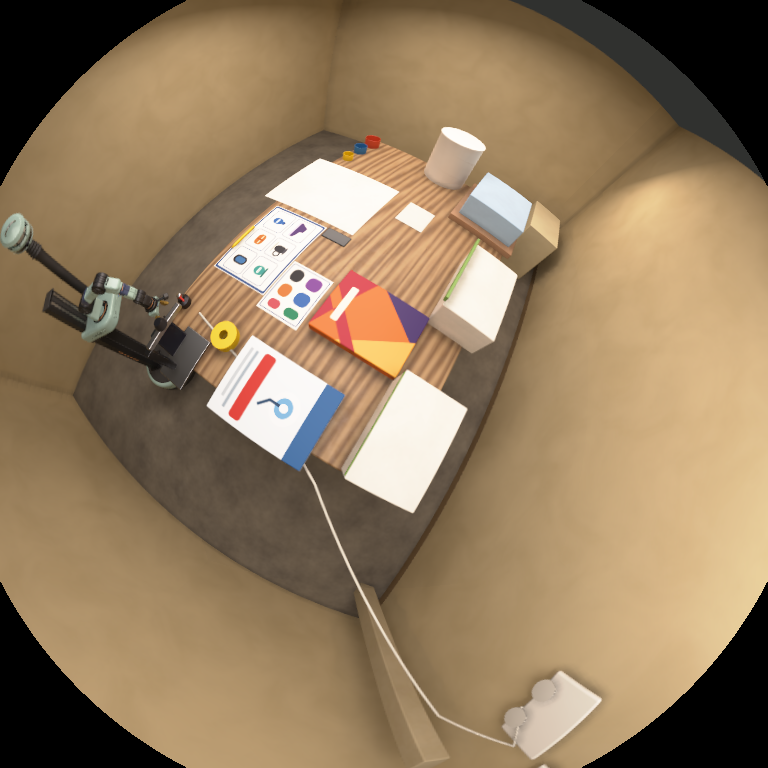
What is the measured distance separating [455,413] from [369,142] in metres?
2.050

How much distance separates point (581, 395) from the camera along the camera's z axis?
110.3 centimetres

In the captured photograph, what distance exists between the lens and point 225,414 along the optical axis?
914mm

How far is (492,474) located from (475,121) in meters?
3.368

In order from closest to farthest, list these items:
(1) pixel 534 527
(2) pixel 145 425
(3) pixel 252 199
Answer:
(1) pixel 534 527
(2) pixel 145 425
(3) pixel 252 199

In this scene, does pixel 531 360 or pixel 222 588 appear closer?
pixel 222 588

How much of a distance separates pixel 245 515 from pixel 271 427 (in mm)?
1096

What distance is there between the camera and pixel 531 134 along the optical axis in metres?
1.441

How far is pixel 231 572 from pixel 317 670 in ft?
2.944

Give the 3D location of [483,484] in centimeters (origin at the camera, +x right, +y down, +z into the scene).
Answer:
(64.0, 64.7, 150.6)

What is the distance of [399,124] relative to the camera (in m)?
2.010

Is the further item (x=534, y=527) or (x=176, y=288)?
(x=176, y=288)

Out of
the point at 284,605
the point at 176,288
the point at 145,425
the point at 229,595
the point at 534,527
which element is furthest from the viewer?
the point at 176,288

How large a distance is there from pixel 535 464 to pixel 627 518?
2.137 feet

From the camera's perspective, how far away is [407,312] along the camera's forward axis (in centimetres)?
115.4

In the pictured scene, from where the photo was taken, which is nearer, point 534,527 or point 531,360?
point 534,527

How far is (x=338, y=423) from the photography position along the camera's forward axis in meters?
1.057

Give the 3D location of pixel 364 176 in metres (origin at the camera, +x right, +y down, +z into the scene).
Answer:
(-0.130, -1.388, 1.351)

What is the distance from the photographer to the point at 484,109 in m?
1.432

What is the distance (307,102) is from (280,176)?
1.200 metres

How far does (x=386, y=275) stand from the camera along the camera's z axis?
48.46 inches

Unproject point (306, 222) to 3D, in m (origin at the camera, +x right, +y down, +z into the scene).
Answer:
(-0.425, -0.886, 1.195)

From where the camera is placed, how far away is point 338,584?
154.3cm
